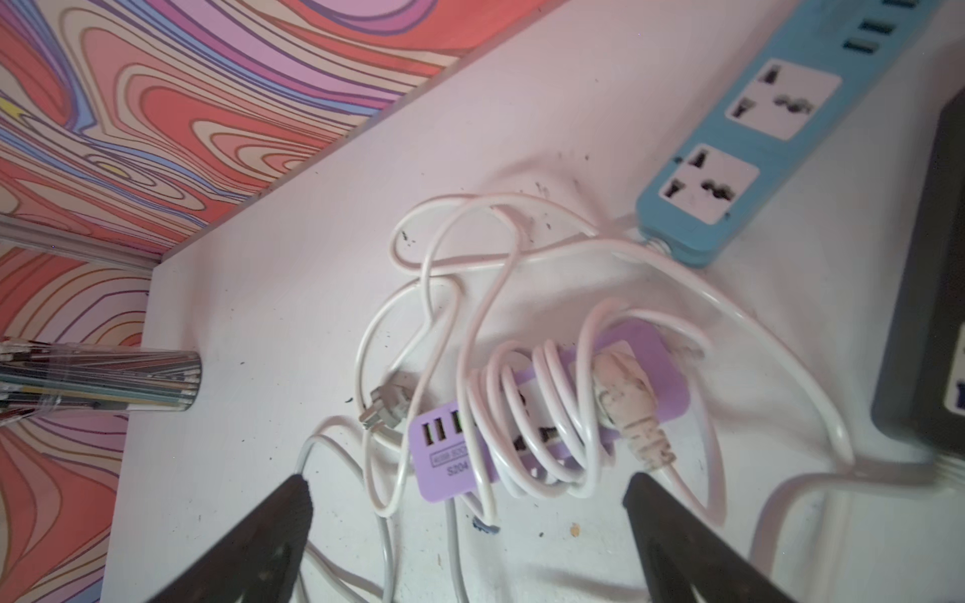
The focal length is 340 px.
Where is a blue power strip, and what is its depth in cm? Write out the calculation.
Location: (819, 64)
Edge pixels: (742, 73), (819, 141)
Size in pixels = √((819 - 742)² + (141 - 73)²) = 103 px
Actual size ≈ 5.4 cm
Distance = focal length × actual size / size in pixels = 340 × 5.4 / 103 = 17.8 cm
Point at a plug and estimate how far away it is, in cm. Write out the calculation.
Location: (624, 396)
Edge pixels: (603, 420), (656, 402)
Size in pixels = √((656 - 603)² + (420 - 402)²) = 56 px
Actual size ≈ 2.4 cm
Distance = focal length × actual size / size in pixels = 340 × 2.4 / 56 = 14.6 cm
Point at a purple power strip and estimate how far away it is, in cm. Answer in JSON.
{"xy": [437, 440], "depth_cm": 21.5}
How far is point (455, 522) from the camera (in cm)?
25.8
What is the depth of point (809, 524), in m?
0.164
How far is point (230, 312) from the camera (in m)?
0.494
